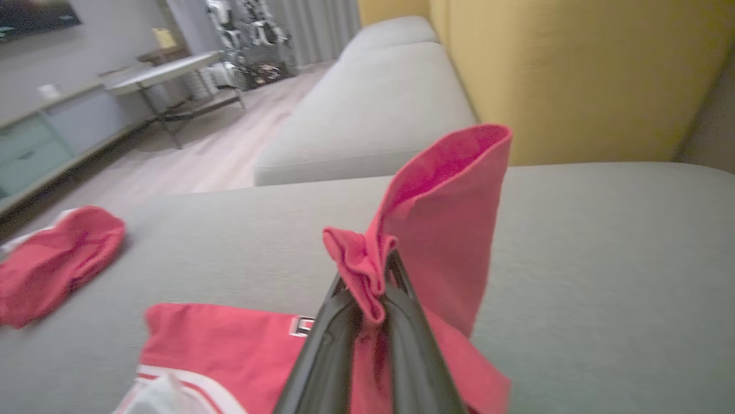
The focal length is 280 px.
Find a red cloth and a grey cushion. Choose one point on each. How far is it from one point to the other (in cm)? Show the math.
Red cloth: at (60, 259), depth ~ 39.0 cm
Grey cushion: at (363, 122), depth ~ 69.0 cm
Difference in the image plane ~ 53.2 cm
Depth difference = 69.0 - 39.0 = 30.0 cm
Total distance = sqrt(difference in the image plane**2 + depth difference**2) = sqrt(53.2**2 + 30.0**2) = 61.1 cm
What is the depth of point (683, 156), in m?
0.481
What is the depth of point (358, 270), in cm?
8.9
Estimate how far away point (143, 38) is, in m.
2.597
